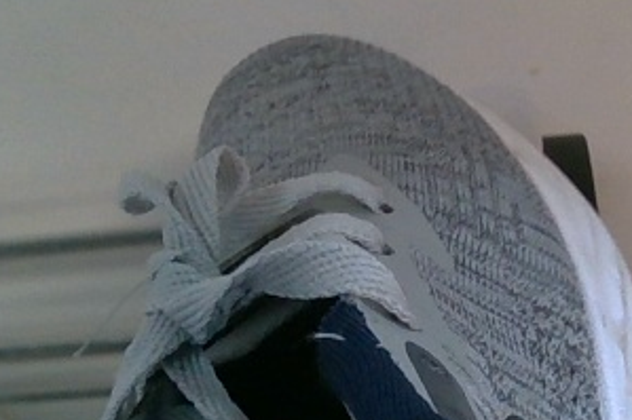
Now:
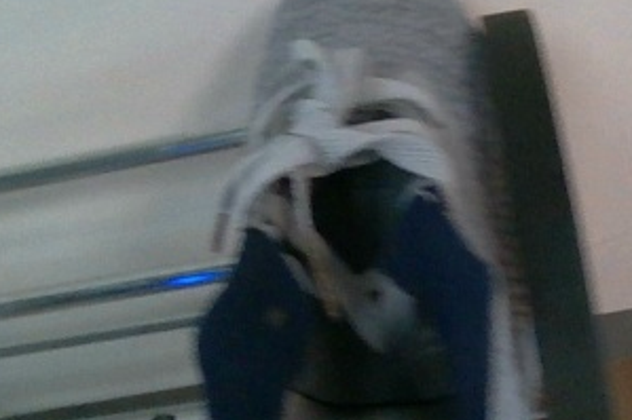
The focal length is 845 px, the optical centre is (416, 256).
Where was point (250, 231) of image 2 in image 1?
moved
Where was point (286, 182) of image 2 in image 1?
moved
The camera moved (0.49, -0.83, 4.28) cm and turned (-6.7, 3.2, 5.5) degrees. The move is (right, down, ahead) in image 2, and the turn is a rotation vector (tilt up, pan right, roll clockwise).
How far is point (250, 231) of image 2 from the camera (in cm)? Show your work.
Match in image 1: it moved, so can't triangulate
Depth ≈ 20.7 cm
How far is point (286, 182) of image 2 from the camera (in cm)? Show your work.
Match in image 1: it moved, so can't triangulate
Depth ≈ 21.9 cm
